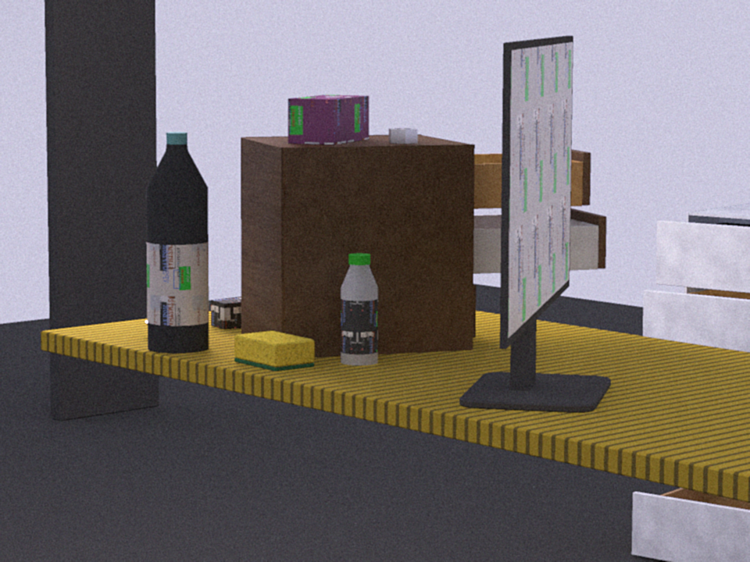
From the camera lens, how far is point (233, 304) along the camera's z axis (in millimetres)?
3298

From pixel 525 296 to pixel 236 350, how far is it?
550mm

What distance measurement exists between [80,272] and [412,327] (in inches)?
128.82

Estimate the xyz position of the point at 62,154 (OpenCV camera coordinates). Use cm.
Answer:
(-88.6, -35.8, 614.4)

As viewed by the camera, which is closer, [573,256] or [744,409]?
[744,409]

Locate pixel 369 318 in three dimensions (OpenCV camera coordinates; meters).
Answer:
(-0.007, 0.051, 2.973)

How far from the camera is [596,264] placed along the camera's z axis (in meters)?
3.177

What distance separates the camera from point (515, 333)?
2530 mm

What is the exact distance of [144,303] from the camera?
251.56 inches

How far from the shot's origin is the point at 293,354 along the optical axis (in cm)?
293.7

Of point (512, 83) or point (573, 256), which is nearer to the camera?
point (512, 83)

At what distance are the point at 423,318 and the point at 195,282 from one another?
32.8cm

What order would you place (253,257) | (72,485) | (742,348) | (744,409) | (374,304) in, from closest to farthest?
1. (744,409)
2. (374,304)
3. (253,257)
4. (742,348)
5. (72,485)

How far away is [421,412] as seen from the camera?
8.736 ft

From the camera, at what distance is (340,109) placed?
10.076 ft

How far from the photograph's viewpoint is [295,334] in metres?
3.028

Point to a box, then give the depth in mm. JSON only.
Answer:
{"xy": [327, 119], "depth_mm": 3053}

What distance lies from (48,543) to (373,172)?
2070 millimetres
